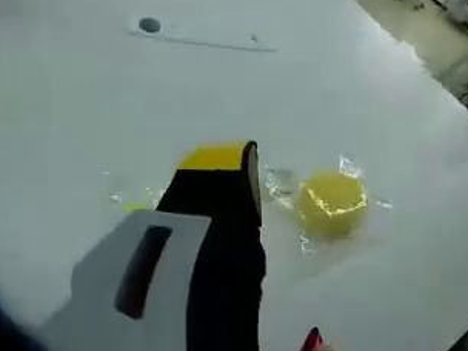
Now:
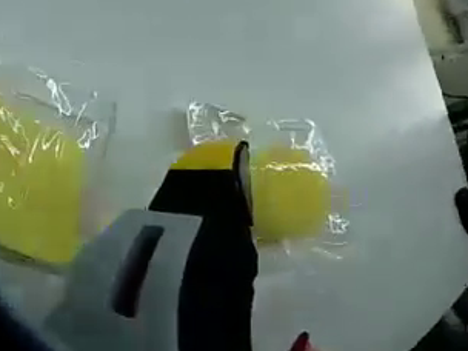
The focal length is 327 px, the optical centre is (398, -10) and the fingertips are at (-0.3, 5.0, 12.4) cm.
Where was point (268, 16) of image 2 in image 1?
[290, 108]
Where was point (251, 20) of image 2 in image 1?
[279, 116]
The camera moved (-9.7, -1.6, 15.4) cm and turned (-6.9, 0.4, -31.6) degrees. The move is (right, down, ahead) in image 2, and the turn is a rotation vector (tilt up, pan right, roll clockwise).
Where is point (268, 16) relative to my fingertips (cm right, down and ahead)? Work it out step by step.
Same point in image 1: (290, 108)
Lens distortion: too large to triangulate
Depth by eye ~ 33.2 cm
Right of the camera ~ -14.1 cm
Down from the camera ~ 2.8 cm
Offset = (right, down, depth) - fingertips = (-14.1, 2.8, 33.2) - (-0.3, 5.0, 12.4) = (-13.8, -2.2, 20.8) cm
Would the fingertips close on that exact spot? no
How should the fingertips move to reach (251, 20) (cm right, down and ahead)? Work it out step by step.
Same point in image 1: (279, 116)
Lens distortion: too large to triangulate
Depth by eye ~ 30.4 cm
Right of the camera ~ -14.8 cm
Down from the camera ~ 3.0 cm
Offset = (right, down, depth) - fingertips = (-14.8, 3.0, 30.4) - (-0.3, 5.0, 12.4) = (-14.5, -2.0, 18.0) cm
Would the fingertips close on that exact spot? no
